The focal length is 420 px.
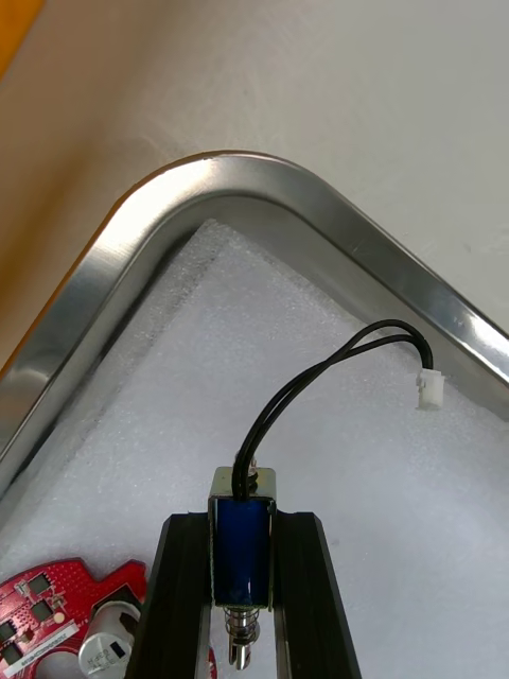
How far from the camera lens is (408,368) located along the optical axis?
0.146m

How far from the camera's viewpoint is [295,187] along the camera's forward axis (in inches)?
4.11

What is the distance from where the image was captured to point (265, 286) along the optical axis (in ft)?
0.442

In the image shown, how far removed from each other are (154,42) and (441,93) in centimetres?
9.5

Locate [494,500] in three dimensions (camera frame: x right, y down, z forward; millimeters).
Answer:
(97, 66, 160)

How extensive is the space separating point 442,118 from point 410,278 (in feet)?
0.224

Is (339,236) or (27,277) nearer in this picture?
(339,236)

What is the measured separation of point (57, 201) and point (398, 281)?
104mm

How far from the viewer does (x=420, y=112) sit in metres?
0.139

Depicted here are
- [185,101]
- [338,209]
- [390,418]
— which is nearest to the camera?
[338,209]

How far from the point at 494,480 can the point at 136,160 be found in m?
0.173

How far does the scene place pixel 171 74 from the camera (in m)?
0.127

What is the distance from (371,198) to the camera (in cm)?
14.0

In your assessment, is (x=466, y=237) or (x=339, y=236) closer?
(x=339, y=236)

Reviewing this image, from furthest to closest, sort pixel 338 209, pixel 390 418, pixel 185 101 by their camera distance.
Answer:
pixel 390 418 > pixel 185 101 > pixel 338 209

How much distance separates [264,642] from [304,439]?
0.265 feet

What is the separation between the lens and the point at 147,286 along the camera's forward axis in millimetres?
128

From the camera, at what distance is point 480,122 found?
0.466 feet

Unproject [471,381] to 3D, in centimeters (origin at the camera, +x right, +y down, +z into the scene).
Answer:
(7.6, 1.8, 13.9)

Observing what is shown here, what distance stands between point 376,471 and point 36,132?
0.159 m

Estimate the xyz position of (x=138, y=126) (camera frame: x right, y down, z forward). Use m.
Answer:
(-0.033, -0.062, 0.127)

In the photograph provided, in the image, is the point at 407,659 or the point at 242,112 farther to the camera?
the point at 407,659

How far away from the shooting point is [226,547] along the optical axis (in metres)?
0.095
